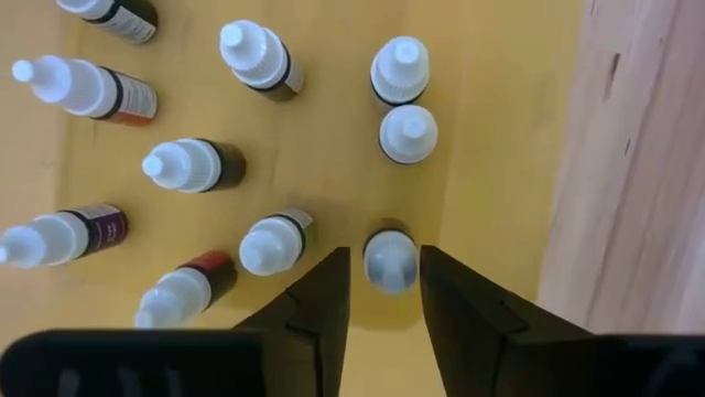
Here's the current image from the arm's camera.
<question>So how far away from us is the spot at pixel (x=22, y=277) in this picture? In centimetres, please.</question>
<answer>I'd estimate 15.8 cm.</answer>
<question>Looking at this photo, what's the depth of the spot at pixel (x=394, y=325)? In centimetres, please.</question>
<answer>Depth: 14.7 cm.</answer>
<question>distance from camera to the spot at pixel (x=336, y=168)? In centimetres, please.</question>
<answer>The spot at pixel (x=336, y=168) sits about 14.2 cm away.</answer>
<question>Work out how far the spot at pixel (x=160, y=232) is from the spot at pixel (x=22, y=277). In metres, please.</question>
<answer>It's about 0.069 m.</answer>
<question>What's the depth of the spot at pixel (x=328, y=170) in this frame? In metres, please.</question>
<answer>I'd say 0.143 m.</answer>
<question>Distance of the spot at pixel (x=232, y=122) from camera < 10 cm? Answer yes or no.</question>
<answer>no</answer>
